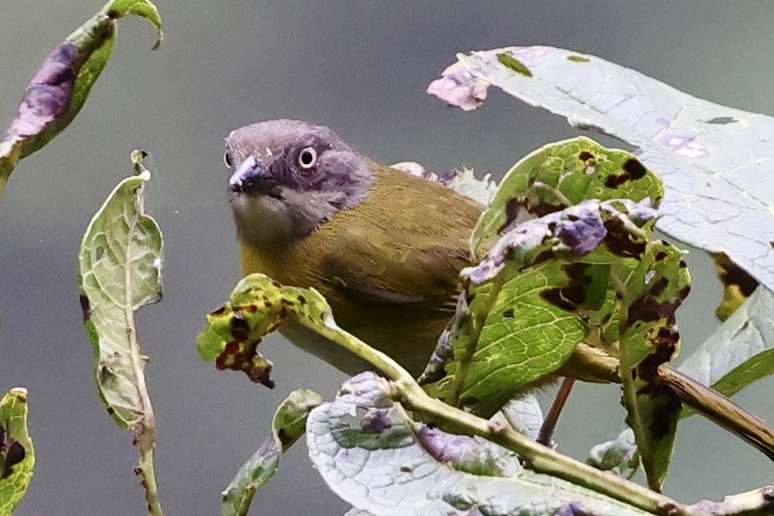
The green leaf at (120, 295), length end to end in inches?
about 2.3 inches

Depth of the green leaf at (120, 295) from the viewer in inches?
about 13.4 inches

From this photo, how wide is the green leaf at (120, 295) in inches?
about 0.7 inches

